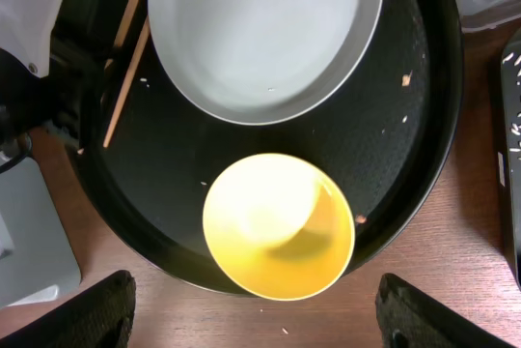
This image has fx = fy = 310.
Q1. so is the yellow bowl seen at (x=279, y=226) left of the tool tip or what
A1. No

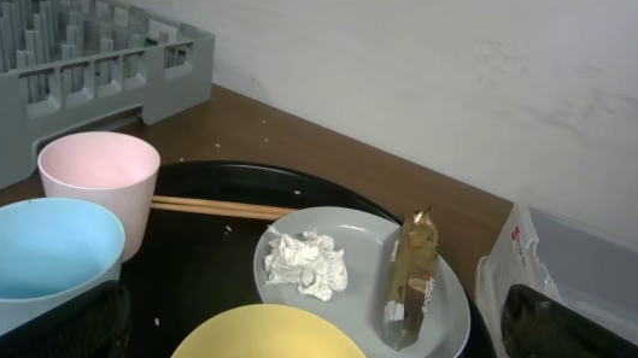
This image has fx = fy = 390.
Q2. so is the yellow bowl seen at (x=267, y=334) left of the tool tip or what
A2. Yes

